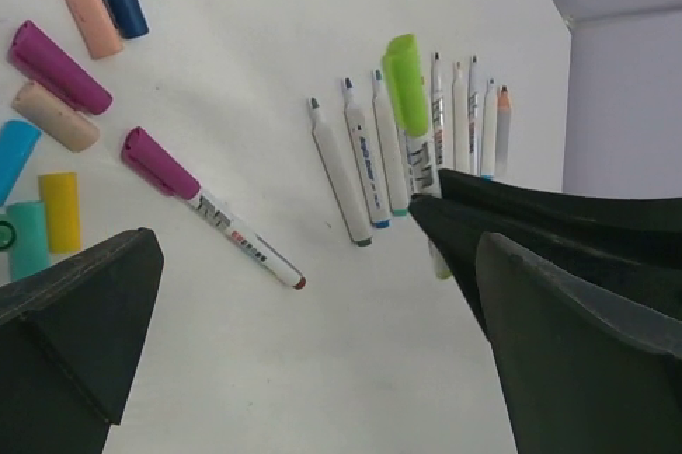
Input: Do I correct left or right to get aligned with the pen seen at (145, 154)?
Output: left
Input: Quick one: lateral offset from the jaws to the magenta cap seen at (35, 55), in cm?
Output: 10.4 cm to the left
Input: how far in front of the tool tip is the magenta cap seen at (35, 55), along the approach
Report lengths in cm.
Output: 7.6 cm
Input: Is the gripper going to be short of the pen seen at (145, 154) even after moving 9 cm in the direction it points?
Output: no
